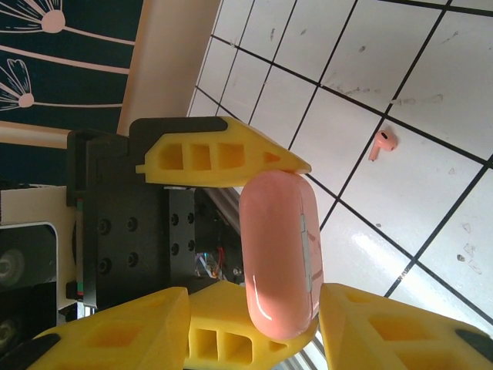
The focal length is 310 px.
What's the forward offset of the earbud seen at 383,142 from the fingertips along the tool axis in cm? Answer: 21.4 cm
Identify whether the earbud seen at 383,142 is left or right of the gripper in the image. Answer: right
